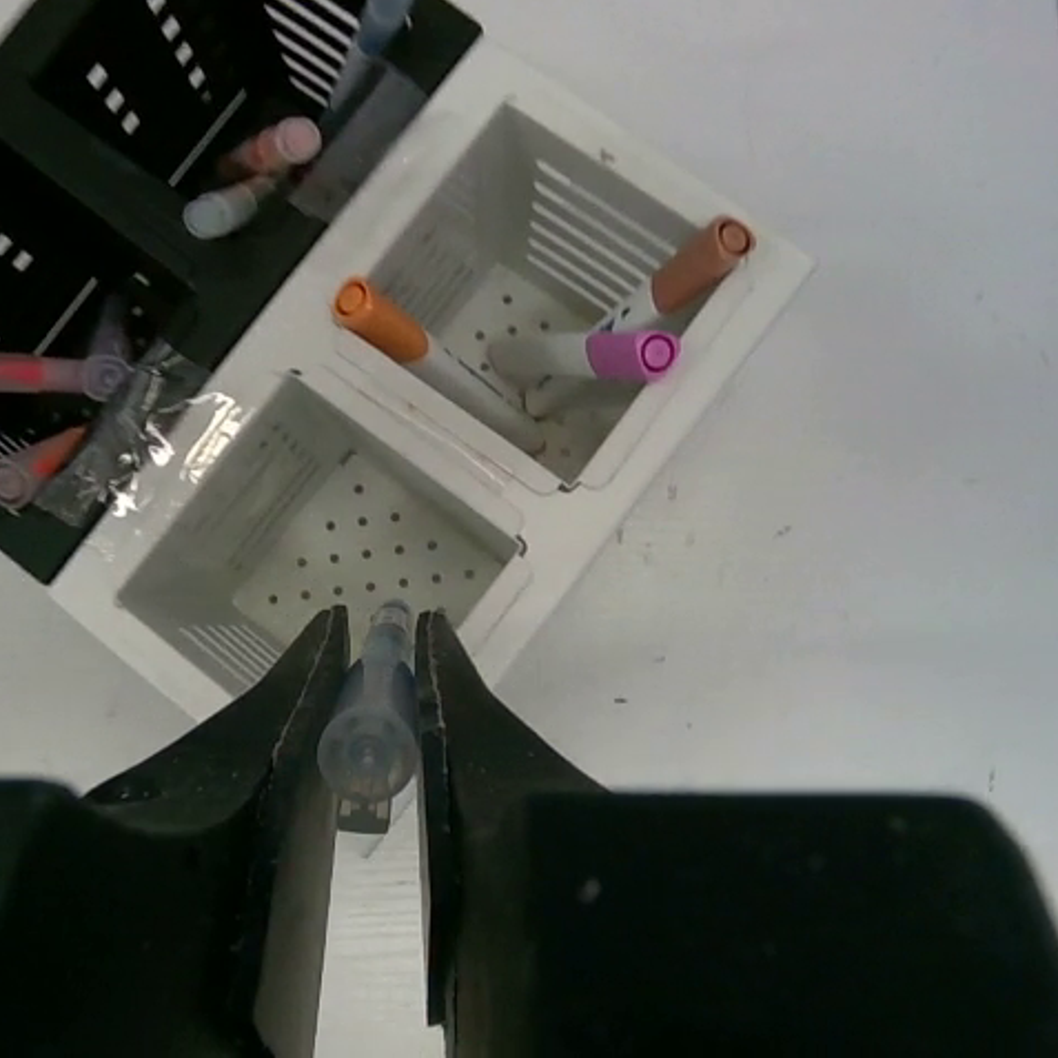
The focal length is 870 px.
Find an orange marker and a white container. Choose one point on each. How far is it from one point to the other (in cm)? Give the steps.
Orange marker: pixel (371, 316), depth ≈ 21.8 cm
White container: pixel (515, 214), depth ≈ 28.1 cm
Gap across the image ≈ 6.6 cm
Depth gap = 28.1 - 21.8 = 6.3 cm
Straight-line distance = sqrt(gap across the image^2 + depth gap^2) = sqrt(6.6^2 + 6.3^2) = 9.1 cm
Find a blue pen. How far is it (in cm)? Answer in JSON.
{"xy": [371, 36], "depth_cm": 22.9}
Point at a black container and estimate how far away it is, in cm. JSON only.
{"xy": [136, 116], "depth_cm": 28.2}
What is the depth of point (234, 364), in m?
0.224
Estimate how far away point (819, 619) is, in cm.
33.6
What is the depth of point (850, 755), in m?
0.331
